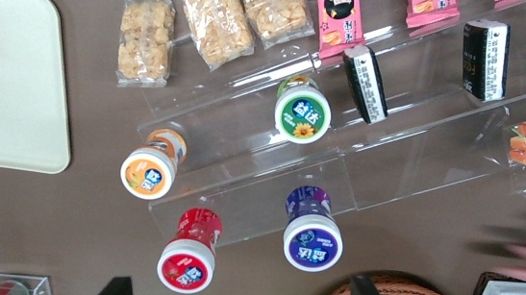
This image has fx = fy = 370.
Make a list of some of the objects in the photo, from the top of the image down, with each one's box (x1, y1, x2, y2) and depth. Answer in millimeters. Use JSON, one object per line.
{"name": "black packaged box", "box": [463, 19, 511, 101], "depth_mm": 359}
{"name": "black packaged box", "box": [343, 45, 388, 124], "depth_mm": 375}
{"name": "green lid jar", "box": [275, 74, 331, 144], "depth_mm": 364}
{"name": "purple lid jar", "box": [284, 185, 342, 272], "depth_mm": 347}

